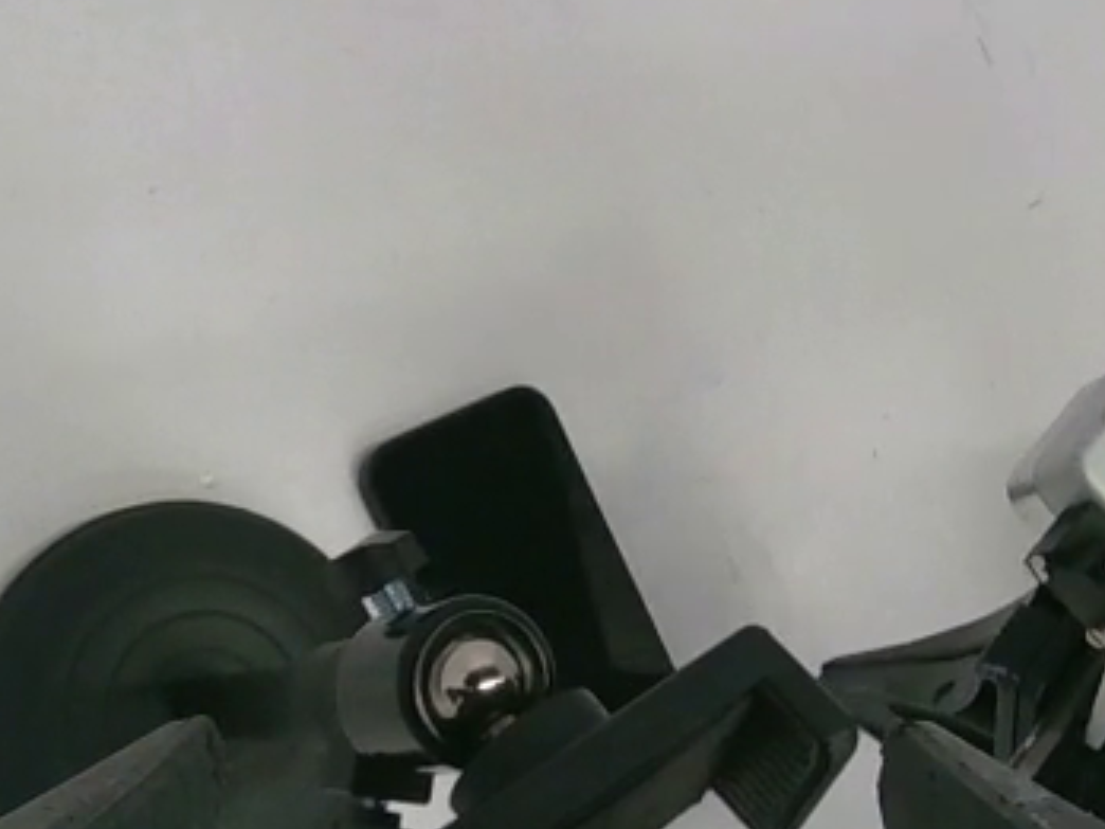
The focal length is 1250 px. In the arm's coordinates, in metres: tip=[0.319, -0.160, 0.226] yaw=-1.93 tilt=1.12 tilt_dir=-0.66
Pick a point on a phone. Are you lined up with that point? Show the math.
Phone: pixel (487, 487)
Spot straight below the gripper: (548, 747)
Gap right in the picture ≈ 0.097 m (measured parallel to the ground, though from here the point appears left of the landing spot)
Gap up in the picture ≈ 0.086 m
Picture right, in the arm's axes = (cos(yaw), sin(yaw)) = (cos(-1.93), sin(-1.93)) = (-0.352, -0.936)
Picture up, in the arm's axes = (-sin(yaw), cos(yaw)) = (0.936, -0.352)
Move = gap right · picture right + gap up · picture up = 0.097 · (-0.352, -0.936) + 0.086 · (0.936, -0.352) = (0.046, -0.121) m
Target = tip + move = (0.319, -0.160) + (0.046, -0.121) = (0.365, -0.281) m
Length of the move = √(0.046² + (-0.121)²) = 0.129 m
Lined up (within 0.02 m)? 0.129 ≥ 0.02, so no
